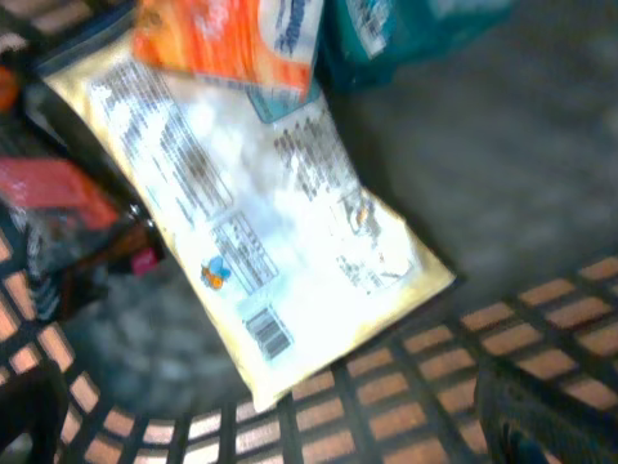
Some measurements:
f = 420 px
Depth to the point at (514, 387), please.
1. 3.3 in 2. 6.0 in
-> 1.
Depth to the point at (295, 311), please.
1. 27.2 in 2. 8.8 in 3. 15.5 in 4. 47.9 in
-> 2.
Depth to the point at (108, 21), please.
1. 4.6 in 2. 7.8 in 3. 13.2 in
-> 2.
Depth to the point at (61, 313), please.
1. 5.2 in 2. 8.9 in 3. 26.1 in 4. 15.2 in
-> 2.
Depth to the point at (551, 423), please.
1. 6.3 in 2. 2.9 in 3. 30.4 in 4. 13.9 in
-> 2.
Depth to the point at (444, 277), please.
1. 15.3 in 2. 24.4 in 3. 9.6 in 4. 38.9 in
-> 3.
